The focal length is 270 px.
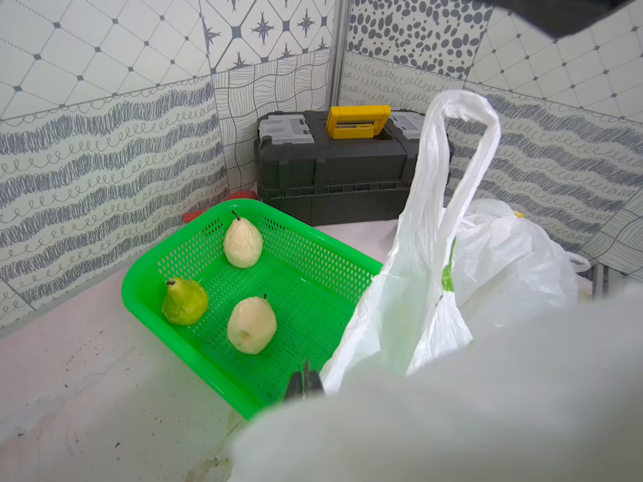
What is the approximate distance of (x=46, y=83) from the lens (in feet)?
1.061

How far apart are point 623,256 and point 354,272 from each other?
588mm

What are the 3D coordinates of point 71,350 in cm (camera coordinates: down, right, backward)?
(15.2, -37.2, -38.3)

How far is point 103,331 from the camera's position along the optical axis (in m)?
0.407

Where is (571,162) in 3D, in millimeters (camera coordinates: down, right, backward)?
(-147, 499, -571)

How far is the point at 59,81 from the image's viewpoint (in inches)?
13.06

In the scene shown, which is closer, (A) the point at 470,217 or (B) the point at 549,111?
(A) the point at 470,217

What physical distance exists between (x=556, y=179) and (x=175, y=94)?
0.773 metres

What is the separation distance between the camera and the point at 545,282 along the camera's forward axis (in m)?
0.385

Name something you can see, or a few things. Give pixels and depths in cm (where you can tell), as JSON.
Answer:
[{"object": "green basket", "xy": [301, 293], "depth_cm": 49.0}, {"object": "free handle", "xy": [465, 99]}, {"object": "pale pear", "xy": [243, 244], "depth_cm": 46.7}, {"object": "green pear", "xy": [183, 299], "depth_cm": 38.3}]

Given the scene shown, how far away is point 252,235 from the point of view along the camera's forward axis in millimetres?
478

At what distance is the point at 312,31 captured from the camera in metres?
0.643

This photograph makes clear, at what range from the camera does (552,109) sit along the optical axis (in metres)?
0.545

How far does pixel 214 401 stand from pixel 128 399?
0.114 m

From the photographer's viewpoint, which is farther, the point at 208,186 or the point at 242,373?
the point at 208,186

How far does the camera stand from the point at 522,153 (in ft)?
2.000

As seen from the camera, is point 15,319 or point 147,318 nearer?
point 147,318

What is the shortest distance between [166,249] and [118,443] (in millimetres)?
238
